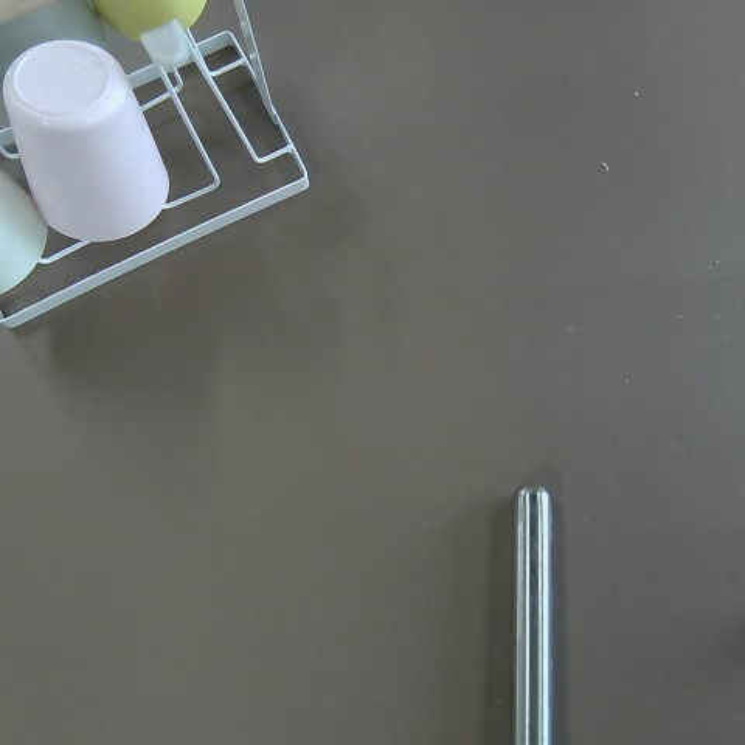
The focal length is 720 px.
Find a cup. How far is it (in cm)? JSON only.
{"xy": [93, 166], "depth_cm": 36.5}
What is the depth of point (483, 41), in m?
0.529
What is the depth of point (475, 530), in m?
0.455
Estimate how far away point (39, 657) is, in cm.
43.7
